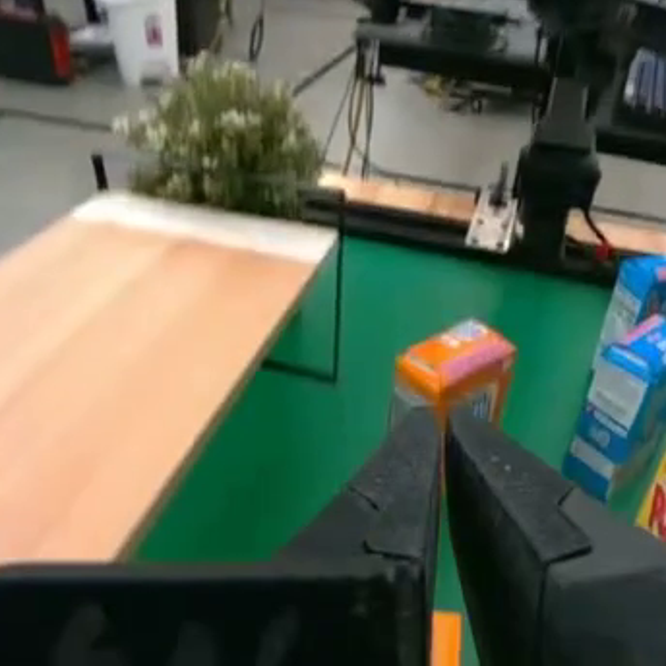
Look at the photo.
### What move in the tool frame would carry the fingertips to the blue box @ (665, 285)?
8.4 in to the right / 3.4 in down / 15.1 in forward

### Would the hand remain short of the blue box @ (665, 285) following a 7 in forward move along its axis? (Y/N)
Y

